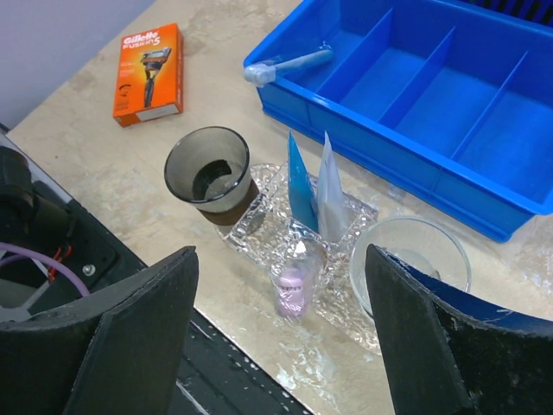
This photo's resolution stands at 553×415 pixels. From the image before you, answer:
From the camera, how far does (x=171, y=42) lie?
0.539 meters

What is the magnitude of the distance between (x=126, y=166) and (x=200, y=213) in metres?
0.147

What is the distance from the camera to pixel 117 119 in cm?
49.6

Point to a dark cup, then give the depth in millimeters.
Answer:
(212,173), 373 millimeters

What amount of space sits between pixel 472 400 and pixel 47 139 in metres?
0.641

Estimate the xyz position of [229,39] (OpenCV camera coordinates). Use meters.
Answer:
(-0.088, -0.284, 0.552)

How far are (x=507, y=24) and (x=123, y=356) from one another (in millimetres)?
451

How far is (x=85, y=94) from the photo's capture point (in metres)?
0.561

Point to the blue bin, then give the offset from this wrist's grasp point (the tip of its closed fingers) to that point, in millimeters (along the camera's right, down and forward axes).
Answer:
[371, 138], offset (92, -94, 199)

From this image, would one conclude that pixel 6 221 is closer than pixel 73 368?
No

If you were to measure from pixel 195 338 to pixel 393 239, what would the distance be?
22.8 centimetres

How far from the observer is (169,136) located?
0.487 metres

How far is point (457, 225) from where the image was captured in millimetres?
358

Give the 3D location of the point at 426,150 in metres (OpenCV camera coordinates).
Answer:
(0.130, -0.056, 0.307)

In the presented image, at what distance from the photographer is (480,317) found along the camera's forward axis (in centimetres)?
7.1

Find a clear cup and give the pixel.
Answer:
(411,259)

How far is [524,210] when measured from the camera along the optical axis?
10.80 inches

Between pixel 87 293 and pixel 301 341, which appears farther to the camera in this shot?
pixel 87 293

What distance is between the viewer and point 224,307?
1.209 ft

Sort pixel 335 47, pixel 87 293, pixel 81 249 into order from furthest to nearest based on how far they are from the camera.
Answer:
pixel 335 47
pixel 81 249
pixel 87 293
